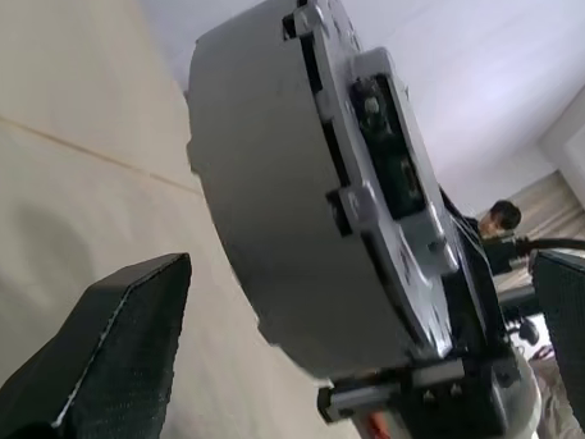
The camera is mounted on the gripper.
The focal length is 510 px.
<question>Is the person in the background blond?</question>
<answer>No, the person in the background has dark hair.</answer>
<question>The point at x=378, y=199 is how far from the spot at x=383, y=173?</question>
<answer>Roughly 0.9 centimeters in a straight line.</answer>
<question>For the point at x=544, y=312 and the point at x=71, y=323, which is farther from the camera?</question>
<answer>It's the point at x=544, y=312.</answer>
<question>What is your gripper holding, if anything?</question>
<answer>Nothing</answer>
<question>Give me the range from the camera to the spot at x=383, y=173.</question>
<answer>I'd say 9.6 centimeters.</answer>
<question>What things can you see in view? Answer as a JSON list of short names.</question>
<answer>["black gripper fingers", "large grey device with a dark slot", "black mechanical parts", "beige surface with a line", "person with dark hair", "white ceiling"]</answer>
<question>The point at x=199, y=433 vs the point at x=378, y=199: how much deeper into the scene is the first?</question>
<answer>Roughly 17.3 centimeters.</answer>
